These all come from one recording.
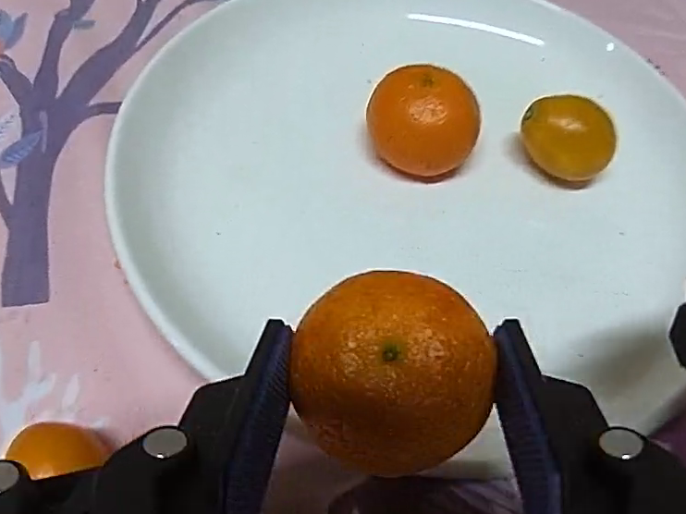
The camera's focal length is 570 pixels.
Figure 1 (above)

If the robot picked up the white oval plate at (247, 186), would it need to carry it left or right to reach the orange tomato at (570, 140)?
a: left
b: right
b: right
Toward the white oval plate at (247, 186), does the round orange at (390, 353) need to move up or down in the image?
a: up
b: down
a: up
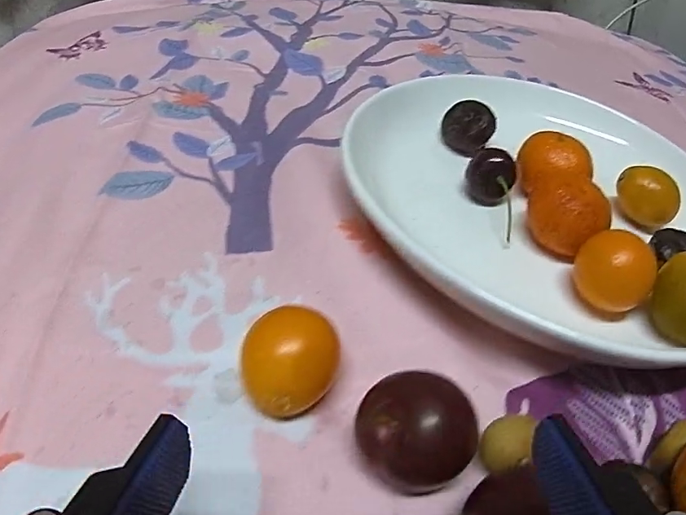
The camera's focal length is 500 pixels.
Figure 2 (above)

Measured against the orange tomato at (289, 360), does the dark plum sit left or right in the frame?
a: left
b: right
b: right
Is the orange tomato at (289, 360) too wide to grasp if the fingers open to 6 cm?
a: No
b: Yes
a: No
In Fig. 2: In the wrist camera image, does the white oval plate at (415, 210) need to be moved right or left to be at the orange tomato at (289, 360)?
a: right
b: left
b: left
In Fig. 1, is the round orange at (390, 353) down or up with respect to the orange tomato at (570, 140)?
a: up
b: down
b: down
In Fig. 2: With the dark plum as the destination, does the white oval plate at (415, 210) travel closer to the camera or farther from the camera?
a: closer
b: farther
a: closer
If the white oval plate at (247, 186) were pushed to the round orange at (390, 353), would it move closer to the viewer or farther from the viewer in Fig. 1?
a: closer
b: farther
a: closer
